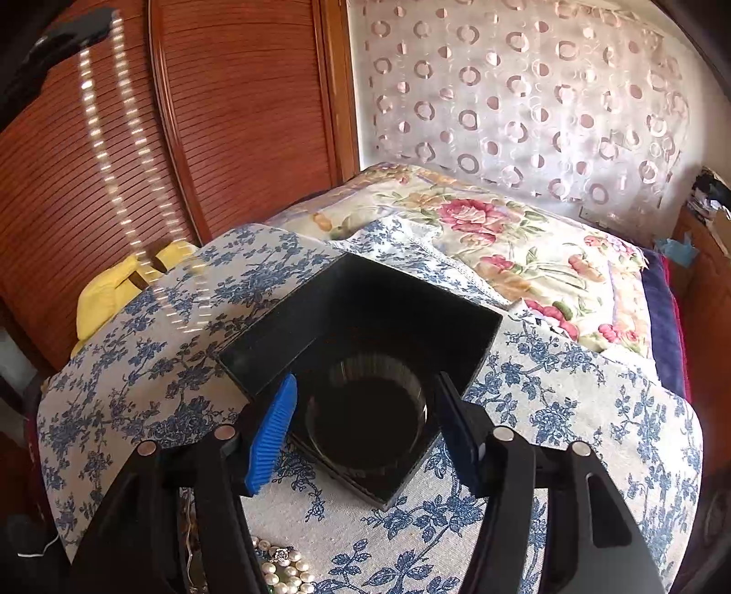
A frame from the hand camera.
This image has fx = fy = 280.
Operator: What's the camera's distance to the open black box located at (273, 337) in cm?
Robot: 18.6 centimetres
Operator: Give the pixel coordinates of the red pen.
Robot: I don't see the red pen anywhere in the frame.
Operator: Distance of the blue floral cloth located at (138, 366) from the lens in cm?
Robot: 21.9 centimetres
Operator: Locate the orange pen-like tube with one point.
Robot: This image doesn't seem to have an orange pen-like tube in it.
